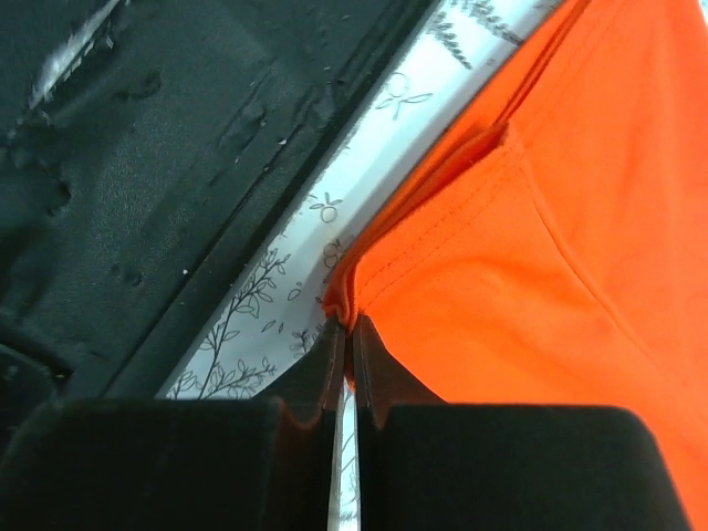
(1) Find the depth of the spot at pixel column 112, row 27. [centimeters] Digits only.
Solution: 12
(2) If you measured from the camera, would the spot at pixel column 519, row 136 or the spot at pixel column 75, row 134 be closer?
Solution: spot at pixel column 75, row 134
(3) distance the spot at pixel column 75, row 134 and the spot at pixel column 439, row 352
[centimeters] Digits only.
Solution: 14
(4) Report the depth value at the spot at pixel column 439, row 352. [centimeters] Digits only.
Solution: 17
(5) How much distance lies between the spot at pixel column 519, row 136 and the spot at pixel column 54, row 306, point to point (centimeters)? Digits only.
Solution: 17
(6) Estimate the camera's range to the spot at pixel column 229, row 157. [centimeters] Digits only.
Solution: 14
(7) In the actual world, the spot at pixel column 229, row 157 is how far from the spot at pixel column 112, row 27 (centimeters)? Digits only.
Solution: 5
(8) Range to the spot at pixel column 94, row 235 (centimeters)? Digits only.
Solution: 13
